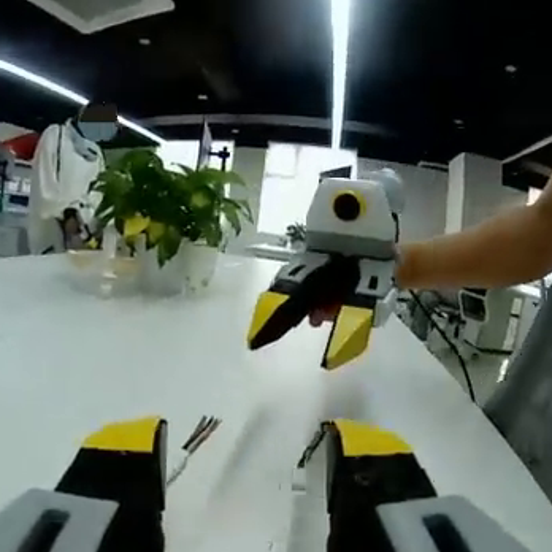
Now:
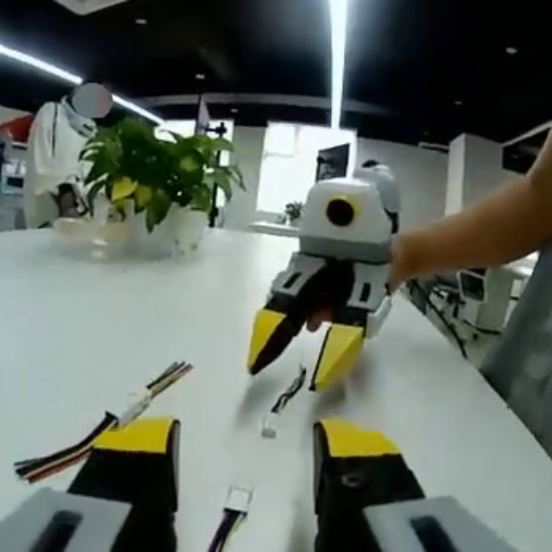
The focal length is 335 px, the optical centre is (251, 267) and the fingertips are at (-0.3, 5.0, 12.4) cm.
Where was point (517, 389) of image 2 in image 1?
[517, 429]
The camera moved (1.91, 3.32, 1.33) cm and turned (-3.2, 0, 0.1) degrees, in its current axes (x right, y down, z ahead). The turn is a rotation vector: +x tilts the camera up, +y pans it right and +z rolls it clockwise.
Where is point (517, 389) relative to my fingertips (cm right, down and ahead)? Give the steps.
Same point in image 1: (517, 429)
Lens distortion: too large to triangulate
Depth ≈ 21.6 cm
Right of the camera ≈ 24.2 cm
Down from the camera ≈ 11.0 cm
Offset = (right, down, depth) - fingertips = (24.2, 11.0, 21.6) - (-0.3, 5.0, 12.4) = (24.5, 6.0, 9.2) cm
Would closing now pinch that exact spot? no
